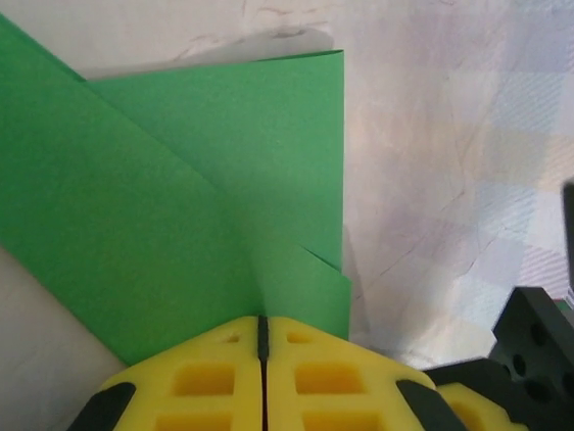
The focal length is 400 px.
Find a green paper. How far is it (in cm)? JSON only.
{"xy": [139, 246], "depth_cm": 6.7}
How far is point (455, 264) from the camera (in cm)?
18.6
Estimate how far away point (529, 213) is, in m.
0.276
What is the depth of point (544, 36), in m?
0.207
